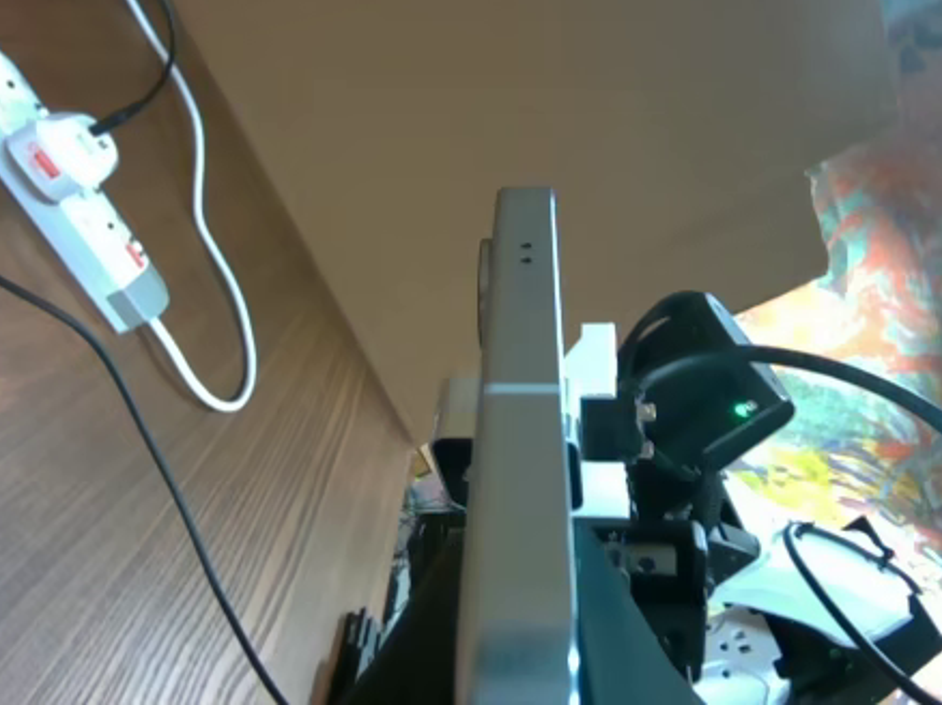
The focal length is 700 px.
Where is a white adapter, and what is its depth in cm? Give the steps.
Pixel: (18, 134)
Edge pixels: (22, 204), (108, 140)
Apparent span = sqrt((108 - 22)^2 + (204 - 140)^2) = 107 px
Real span ≈ 6.8 cm
Distance = focal length * real span / apparent span = 700 * 6.8 / 107 = 44.5 cm
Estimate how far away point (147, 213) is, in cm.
59.7
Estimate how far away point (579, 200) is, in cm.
91.8
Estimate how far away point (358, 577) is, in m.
0.710
